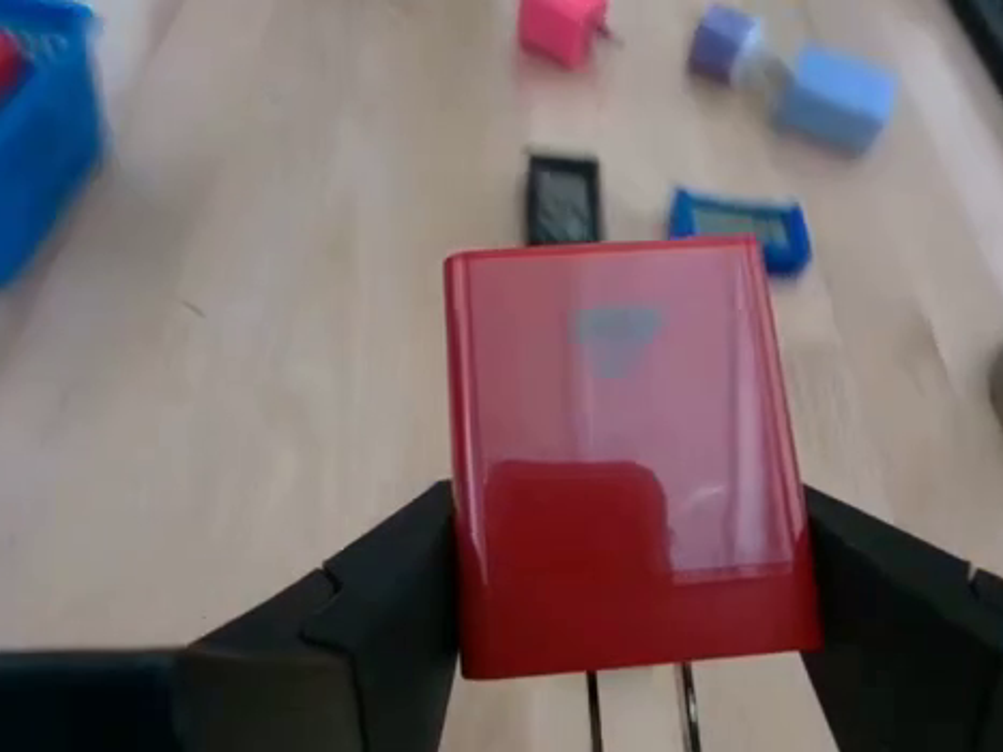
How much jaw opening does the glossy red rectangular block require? About 4.2 cm
